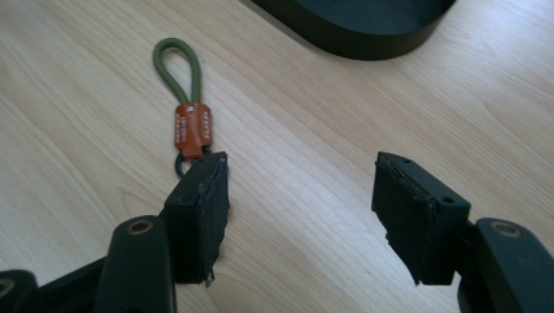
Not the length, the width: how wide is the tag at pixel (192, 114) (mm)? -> Roughly 24 mm.
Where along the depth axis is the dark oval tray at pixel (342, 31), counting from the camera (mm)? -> Maybe 210 mm.
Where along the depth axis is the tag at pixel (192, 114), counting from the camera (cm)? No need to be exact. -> 20 cm, roughly.
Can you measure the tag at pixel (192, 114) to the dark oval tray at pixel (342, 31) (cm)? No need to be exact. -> 13 cm
